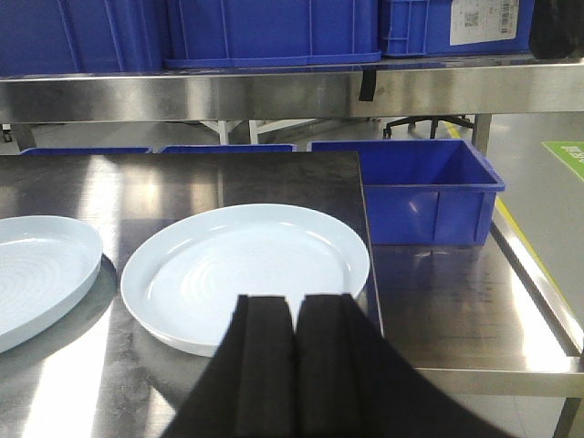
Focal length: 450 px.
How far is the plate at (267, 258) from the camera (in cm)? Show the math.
Actual size ~ 18.1 cm
Opposite edges: (133, 313), (347, 226)
Size in the image = sqrt((347 - 133)**2 + (313 - 226)**2) = 231 px
Distance from the camera = focal length * actual size / size in the image = 450 * 18.1 / 231 = 35.3 cm
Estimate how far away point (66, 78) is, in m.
0.61
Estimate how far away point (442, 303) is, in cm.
92.5
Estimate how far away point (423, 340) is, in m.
0.87
